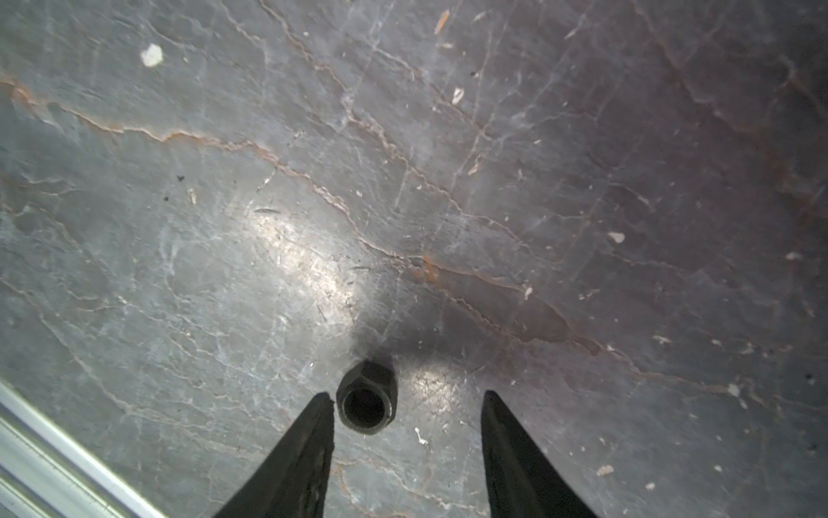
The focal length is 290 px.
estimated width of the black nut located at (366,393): 2.3 cm.
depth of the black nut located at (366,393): 11.2 cm.
